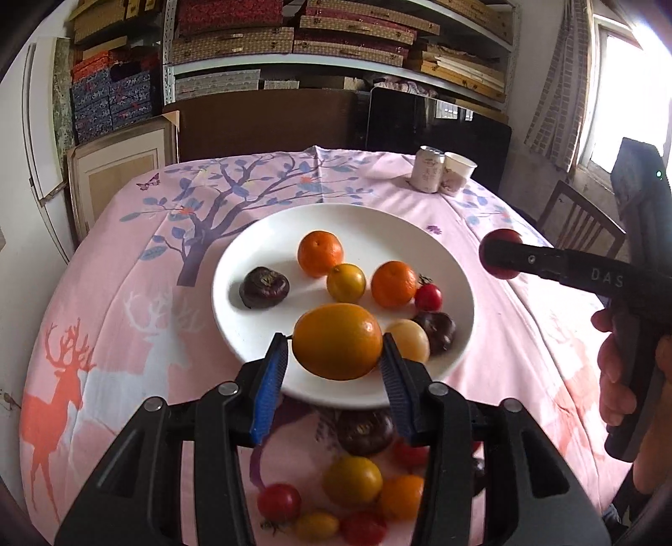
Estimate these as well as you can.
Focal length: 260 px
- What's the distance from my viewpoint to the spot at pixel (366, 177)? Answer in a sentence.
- From the look of it, the spot at pixel (366, 177) is 20 inches from the camera.
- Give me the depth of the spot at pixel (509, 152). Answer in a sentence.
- Seen from the camera, the spot at pixel (509, 152) lies at a depth of 49 inches.
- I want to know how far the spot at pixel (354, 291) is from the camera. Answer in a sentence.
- Looking through the camera, the spot at pixel (354, 291) is about 9 inches away.
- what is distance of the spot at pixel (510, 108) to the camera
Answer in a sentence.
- The z-distance from the camera to the spot at pixel (510, 108) is 43 inches.
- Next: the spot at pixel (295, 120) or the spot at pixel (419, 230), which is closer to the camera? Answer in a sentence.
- For the spot at pixel (295, 120) versus the spot at pixel (419, 230), closer to the camera is the spot at pixel (419, 230).
